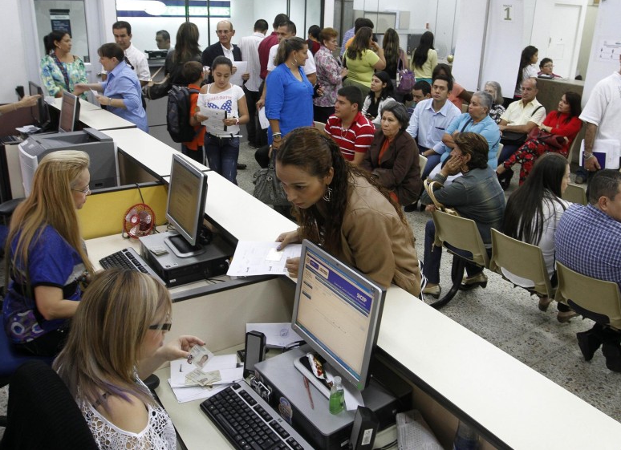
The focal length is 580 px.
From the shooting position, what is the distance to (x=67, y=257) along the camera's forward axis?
2322 mm

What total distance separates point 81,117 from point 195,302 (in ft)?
11.1

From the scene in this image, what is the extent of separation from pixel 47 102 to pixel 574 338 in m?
4.92

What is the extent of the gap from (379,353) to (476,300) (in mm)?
2556

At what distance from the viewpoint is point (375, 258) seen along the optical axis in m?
1.98

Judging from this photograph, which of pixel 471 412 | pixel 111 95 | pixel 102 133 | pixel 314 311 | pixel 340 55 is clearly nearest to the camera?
pixel 471 412

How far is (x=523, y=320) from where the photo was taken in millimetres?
3854

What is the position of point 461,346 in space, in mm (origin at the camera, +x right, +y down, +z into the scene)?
(462, 370, 1778)

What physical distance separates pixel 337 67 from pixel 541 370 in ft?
15.0

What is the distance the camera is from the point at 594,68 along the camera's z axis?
6.55 m

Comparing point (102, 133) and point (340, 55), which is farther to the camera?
point (340, 55)

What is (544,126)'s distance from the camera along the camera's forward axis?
641 centimetres

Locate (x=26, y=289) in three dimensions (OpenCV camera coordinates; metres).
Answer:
(-1.13, 0.26, 2.31)

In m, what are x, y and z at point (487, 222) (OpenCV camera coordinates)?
(1.17, -0.02, 3.83)

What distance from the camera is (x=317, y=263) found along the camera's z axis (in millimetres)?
1889

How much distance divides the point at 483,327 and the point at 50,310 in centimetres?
262

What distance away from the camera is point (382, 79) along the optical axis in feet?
21.2

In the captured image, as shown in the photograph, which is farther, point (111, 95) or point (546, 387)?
point (111, 95)

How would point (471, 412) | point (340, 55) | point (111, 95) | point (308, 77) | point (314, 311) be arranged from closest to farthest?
point (471, 412) → point (314, 311) → point (111, 95) → point (308, 77) → point (340, 55)

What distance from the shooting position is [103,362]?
1.53 meters

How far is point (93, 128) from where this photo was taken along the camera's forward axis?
437 cm

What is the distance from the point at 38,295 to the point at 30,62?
5.66 metres

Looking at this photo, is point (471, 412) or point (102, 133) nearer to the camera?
point (471, 412)
